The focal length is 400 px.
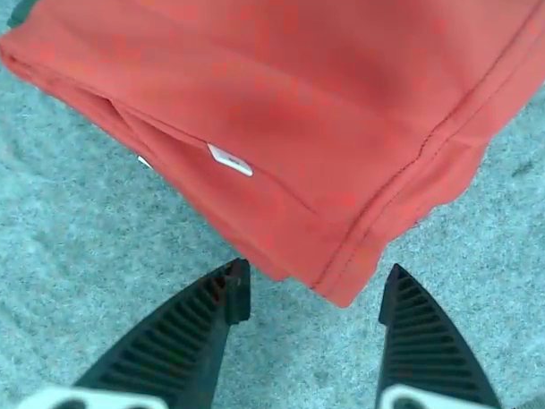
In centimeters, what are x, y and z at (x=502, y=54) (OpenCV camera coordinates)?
(8.3, -5.4, 14.5)

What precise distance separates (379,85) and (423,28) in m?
0.03

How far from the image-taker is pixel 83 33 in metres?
0.13

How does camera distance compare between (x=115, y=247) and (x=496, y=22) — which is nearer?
(x=496, y=22)

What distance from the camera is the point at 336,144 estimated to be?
16.6 cm

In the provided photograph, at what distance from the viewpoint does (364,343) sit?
241 millimetres

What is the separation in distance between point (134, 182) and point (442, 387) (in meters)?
0.18

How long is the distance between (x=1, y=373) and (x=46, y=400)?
231 millimetres

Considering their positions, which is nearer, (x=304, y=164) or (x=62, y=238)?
(x=304, y=164)

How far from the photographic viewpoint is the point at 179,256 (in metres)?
0.23

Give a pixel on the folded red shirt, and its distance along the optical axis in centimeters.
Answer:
[323,98], 16.0 centimeters

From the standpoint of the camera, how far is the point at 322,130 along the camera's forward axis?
163 mm

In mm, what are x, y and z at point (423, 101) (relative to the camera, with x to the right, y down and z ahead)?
(60, -41, 160)

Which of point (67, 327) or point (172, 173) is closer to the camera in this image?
point (172, 173)

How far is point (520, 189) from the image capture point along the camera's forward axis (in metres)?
0.21

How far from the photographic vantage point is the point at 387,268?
0.745ft

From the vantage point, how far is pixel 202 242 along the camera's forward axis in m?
0.22

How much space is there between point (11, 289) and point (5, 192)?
0.189 feet
